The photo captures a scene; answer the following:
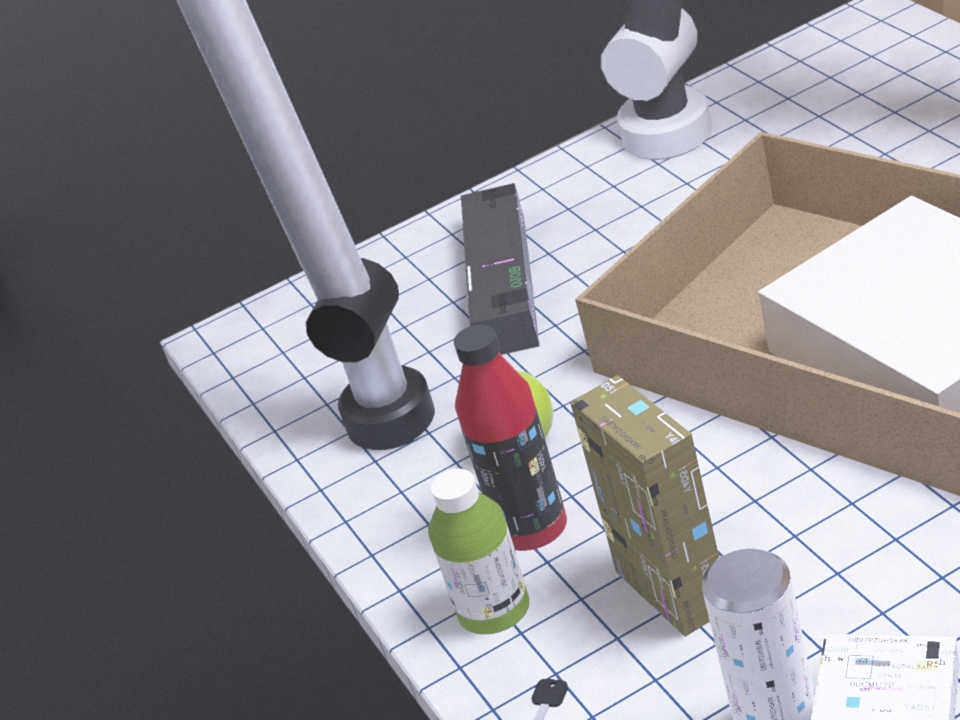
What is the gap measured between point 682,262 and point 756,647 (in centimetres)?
52.4

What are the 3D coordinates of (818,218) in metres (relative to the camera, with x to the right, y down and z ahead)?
(0.293, -0.123, 1.613)

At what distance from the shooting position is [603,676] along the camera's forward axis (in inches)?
49.37

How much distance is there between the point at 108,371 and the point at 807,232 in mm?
2095

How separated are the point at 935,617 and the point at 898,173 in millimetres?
442

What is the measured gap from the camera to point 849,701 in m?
1.15

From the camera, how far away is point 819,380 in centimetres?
133.6

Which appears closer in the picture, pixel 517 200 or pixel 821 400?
pixel 821 400

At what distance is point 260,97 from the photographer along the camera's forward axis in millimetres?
1334

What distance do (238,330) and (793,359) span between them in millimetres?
525

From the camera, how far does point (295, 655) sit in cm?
273.3

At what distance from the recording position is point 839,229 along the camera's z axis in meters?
1.59

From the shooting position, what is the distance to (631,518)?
1.24m

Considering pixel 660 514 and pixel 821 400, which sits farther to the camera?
pixel 821 400

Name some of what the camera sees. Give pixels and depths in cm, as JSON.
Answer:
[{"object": "bottle", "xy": [507, 441], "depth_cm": 130.9}]

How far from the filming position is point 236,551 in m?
2.95

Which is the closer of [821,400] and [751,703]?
[751,703]

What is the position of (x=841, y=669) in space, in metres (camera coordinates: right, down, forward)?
(0.228, 0.195, 1.174)
